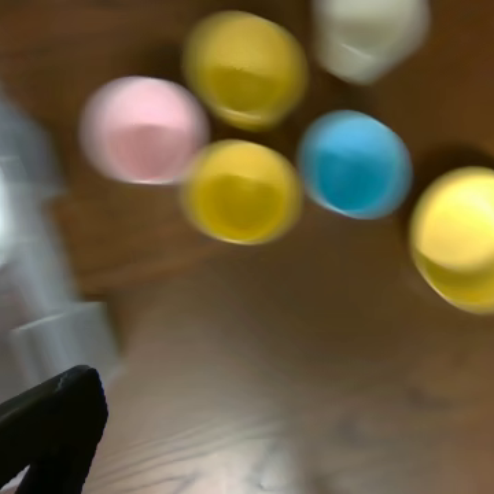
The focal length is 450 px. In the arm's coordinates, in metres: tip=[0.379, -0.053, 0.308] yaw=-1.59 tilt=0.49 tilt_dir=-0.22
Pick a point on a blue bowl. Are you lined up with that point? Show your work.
Blue bowl: at (354, 163)
Going straight down, the gripper lands at: (264, 299)
Error right in the image ~ 0.069 m
Error up in the image ~ 0.114 m
Image right, in the arm's axes = (cos(yaw), sin(yaw)) = (cos(-1.59), sin(-1.59)) = (-0.019, -1.000)
Image up, in the arm's axes = (-sin(yaw), cos(yaw)) = (1.000, -0.019)
Move = error right * image right + error up * image up = 0.069 * (-0.019, -1.000) + 0.114 * (1.000, -0.019) = (0.113, -0.071) m
Target = tip + move = (0.379, -0.053) + (0.113, -0.071) = (0.492, -0.124) m
Length of the move = sqrt(0.113**2 + (-0.071)**2) = 0.133 m
Lined up (within 0.02 m)? 0.133 >= 0.02, so no
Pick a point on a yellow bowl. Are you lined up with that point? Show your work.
Yellow bowl: at (479, 239)
Going straight down, the gripper lands at: (264, 299)
Error right in the image ~ 0.208 m
Error up in the image ~ 0.059 m
Image right, in the arm's axes = (cos(yaw), sin(yaw)) = (cos(-1.59), sin(-1.59)) = (-0.019, -1.000)
Image up, in the arm's axes = (-sin(yaw), cos(yaw)) = (1.000, -0.019)
Move = error right * image right + error up * image up = 0.208 * (-0.019, -1.000) + 0.059 * (1.000, -0.019) = (0.055, -0.209) m
Target = tip + move = (0.379, -0.053) + (0.055, -0.209) = (0.434, -0.262) m
Length of the move = sqrt(0.055**2 + (-0.209)**2) = 0.216 m
Lined up (within 0.02 m)? 0.216 >= 0.02, so no
